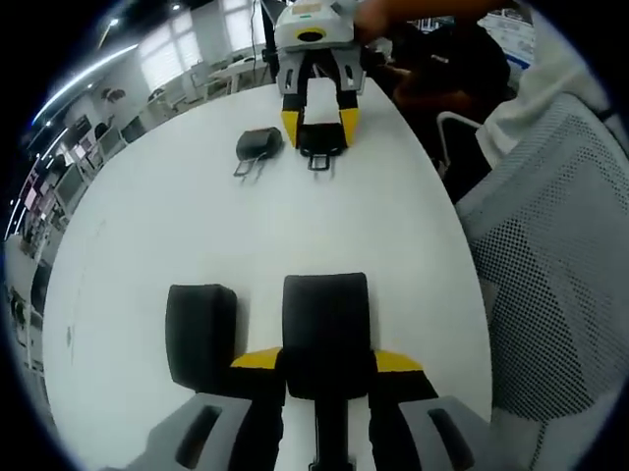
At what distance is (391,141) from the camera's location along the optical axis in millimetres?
235

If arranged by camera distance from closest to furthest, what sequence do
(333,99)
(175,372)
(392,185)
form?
(175,372), (392,185), (333,99)

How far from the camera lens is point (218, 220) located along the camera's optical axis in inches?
7.44

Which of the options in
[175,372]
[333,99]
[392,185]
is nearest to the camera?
[175,372]

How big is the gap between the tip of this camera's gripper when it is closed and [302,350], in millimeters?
25

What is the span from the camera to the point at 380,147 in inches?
9.00

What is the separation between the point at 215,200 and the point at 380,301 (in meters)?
0.194

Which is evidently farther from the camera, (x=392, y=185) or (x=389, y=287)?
(x=392, y=185)

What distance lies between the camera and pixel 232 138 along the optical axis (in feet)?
0.889

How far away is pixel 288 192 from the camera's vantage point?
0.198 metres

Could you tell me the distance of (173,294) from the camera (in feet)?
0.403

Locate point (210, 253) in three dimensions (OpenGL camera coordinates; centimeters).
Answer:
(-10.3, -0.4, -17.1)

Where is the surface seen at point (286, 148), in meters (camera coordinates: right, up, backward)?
(-0.046, 0.128, -0.238)

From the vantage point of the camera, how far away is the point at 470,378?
0.343 feet

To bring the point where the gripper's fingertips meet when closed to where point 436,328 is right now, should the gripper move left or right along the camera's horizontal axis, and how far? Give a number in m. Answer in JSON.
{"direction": "right", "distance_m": 0.079}

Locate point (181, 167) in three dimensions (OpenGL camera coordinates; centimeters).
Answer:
(-22.2, 13.0, -25.3)

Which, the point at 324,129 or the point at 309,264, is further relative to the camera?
the point at 324,129

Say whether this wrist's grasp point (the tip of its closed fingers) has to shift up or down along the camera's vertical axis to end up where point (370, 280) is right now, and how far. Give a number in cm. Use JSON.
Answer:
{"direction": "up", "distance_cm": 3.6}

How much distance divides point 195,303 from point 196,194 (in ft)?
0.509

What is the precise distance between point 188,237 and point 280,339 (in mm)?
141

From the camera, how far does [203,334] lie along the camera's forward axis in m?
0.110

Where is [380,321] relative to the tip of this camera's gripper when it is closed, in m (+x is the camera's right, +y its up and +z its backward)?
(0.037, 0.009, -0.020)

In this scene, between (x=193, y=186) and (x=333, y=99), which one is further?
(x=333, y=99)

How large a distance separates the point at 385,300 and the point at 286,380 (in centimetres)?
8.7

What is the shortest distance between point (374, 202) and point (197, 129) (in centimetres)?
40.7

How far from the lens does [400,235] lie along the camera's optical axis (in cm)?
16.7

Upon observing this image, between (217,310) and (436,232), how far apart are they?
7.29 inches
